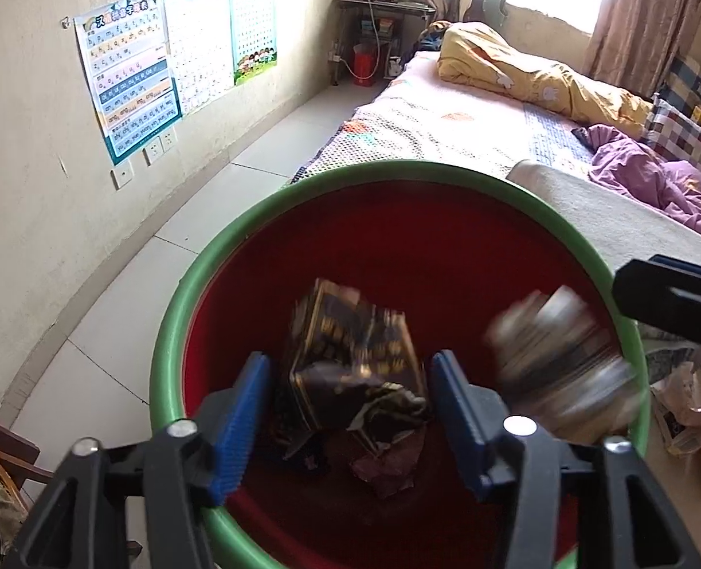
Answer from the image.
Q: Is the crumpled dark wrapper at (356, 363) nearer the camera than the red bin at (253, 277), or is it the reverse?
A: the crumpled dark wrapper
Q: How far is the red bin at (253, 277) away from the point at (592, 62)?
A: 288.1 cm
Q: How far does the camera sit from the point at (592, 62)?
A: 171.9 cm
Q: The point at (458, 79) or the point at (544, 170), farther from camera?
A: the point at (458, 79)
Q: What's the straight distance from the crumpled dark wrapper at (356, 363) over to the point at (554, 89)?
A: 171.9 cm
